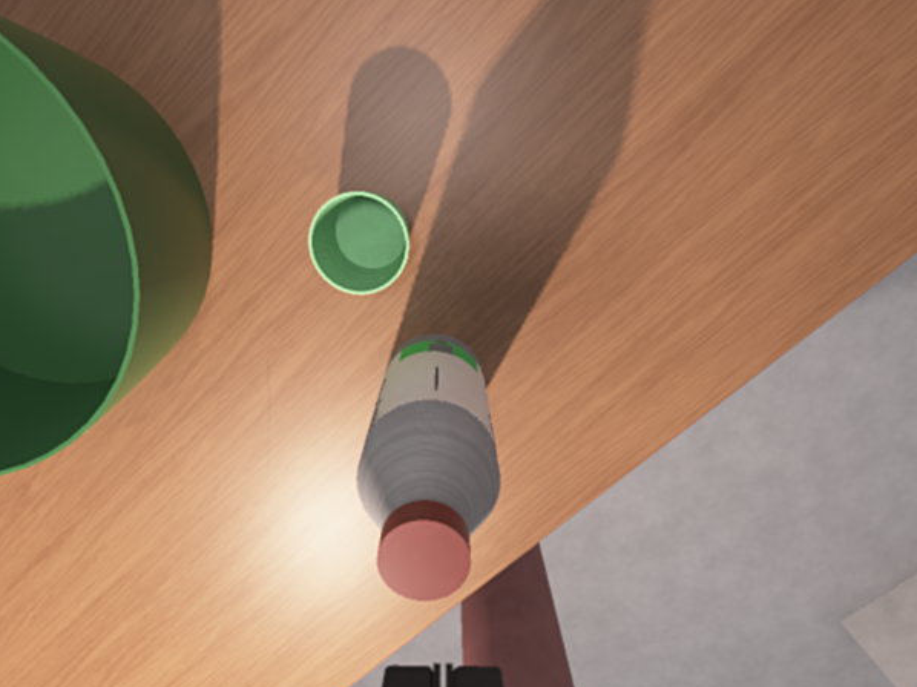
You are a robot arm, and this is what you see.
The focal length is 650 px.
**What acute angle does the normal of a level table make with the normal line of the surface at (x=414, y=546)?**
Approximately 0 deg

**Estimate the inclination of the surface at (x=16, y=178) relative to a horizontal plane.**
Approximately 0 deg

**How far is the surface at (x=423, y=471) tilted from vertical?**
Approximately 24 deg

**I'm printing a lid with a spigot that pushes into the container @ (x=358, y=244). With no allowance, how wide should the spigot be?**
Approximately 1.7 in

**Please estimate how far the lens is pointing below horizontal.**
Approximately 75 deg

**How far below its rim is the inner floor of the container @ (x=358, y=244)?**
Approximately 2.0 in

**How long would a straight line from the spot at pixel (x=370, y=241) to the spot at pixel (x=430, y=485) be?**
Approximately 6.6 in

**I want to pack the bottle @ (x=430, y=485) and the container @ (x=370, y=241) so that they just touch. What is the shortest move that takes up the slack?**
Approximately 1.5 in

